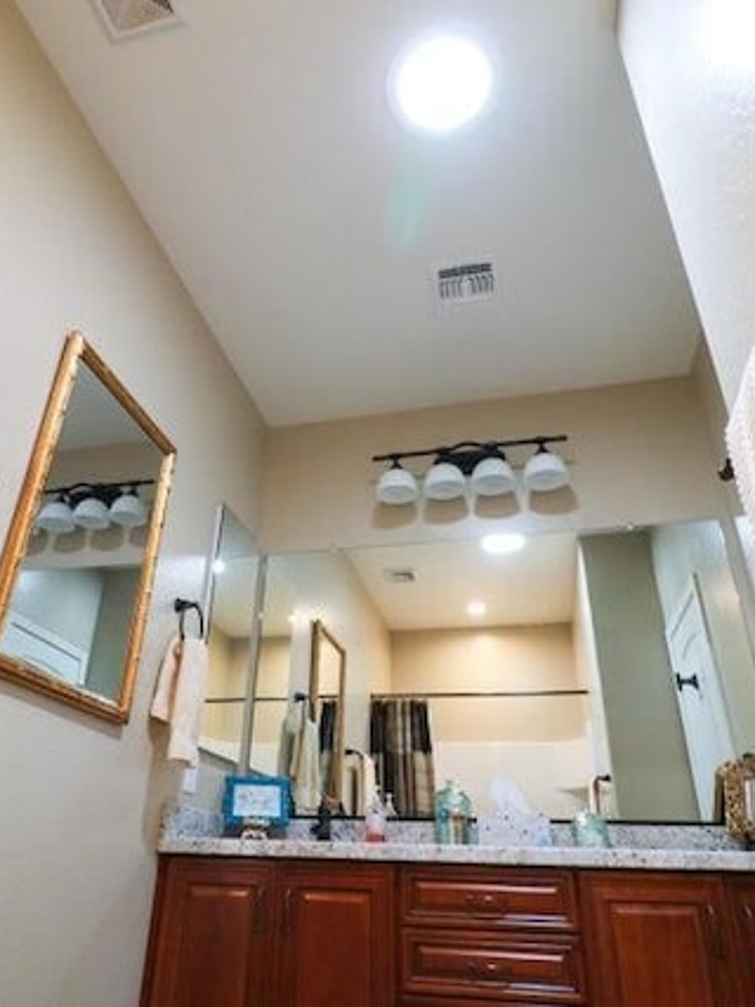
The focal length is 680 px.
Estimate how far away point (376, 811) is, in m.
2.26
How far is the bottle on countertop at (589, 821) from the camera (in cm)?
215.8
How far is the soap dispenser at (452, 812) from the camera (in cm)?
225.7
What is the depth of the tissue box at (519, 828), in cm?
227.3
